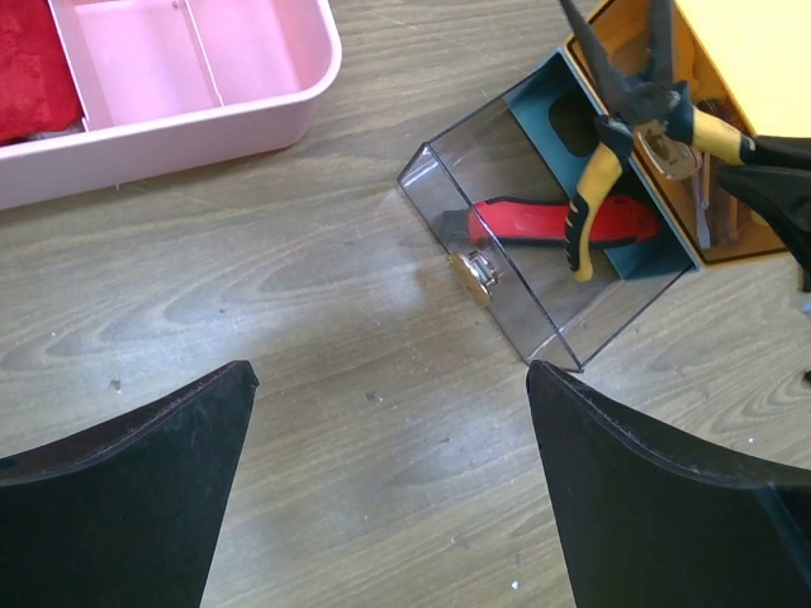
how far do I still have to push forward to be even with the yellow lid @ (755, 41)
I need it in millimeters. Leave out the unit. 172
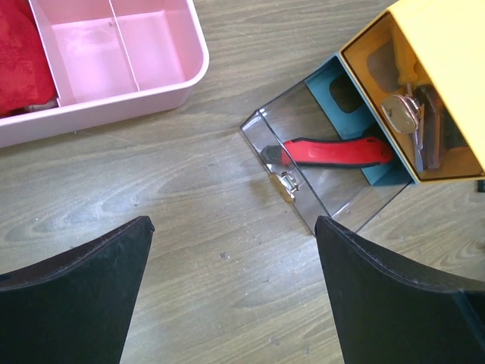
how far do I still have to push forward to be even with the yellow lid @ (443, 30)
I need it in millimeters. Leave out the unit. 174
